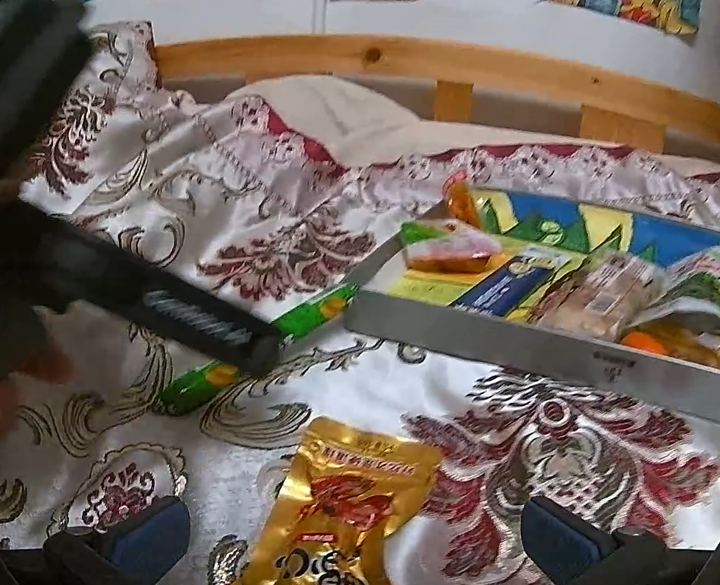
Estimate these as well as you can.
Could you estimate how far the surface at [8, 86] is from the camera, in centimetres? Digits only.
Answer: 10.6
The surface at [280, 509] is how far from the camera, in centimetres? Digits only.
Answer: 19.6
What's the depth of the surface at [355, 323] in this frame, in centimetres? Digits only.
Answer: 35.3
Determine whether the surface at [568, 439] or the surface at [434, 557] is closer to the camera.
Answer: surface at [434, 557]
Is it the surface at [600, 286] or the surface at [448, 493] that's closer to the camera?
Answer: surface at [448, 493]
